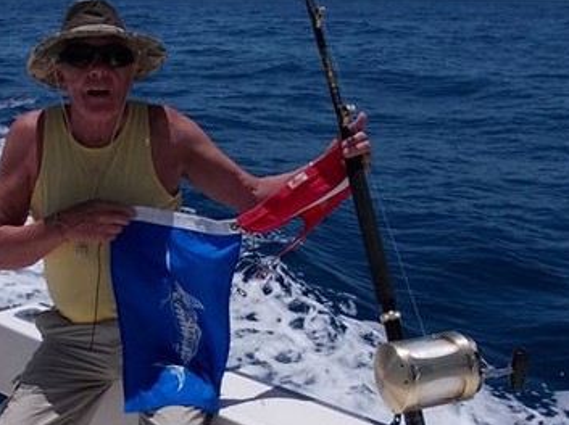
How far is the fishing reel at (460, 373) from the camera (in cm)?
166.1
